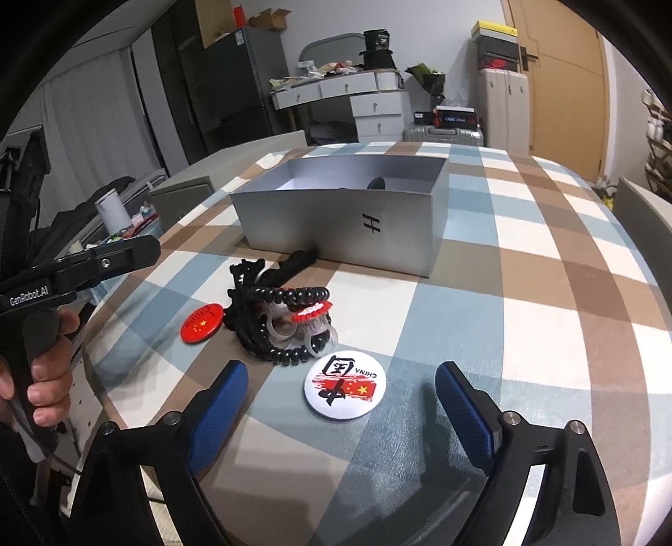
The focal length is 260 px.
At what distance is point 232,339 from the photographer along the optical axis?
0.17m

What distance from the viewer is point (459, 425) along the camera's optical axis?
0.08 m

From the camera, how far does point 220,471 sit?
10.0 centimetres

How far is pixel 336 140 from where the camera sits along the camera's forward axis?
1773 mm

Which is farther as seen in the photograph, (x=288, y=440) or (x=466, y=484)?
(x=288, y=440)

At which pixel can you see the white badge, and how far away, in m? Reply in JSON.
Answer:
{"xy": [345, 387], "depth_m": 0.123}

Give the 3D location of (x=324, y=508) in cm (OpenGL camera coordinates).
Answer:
(-0.8, -9.6, -8.5)

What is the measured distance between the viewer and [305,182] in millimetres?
281

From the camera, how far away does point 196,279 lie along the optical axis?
235 mm

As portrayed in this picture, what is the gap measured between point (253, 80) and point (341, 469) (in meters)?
2.21

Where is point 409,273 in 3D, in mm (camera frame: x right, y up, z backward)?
(48, 14, -185)

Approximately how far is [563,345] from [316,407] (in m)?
0.15

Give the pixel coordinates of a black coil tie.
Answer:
[279, 331]

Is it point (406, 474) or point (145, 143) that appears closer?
point (406, 474)

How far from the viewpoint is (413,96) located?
4.864 feet

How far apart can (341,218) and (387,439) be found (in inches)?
5.64

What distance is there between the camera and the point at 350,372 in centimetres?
13.0

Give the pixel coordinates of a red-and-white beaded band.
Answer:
[313, 313]

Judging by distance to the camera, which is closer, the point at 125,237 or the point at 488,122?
the point at 125,237

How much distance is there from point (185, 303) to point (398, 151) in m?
0.46
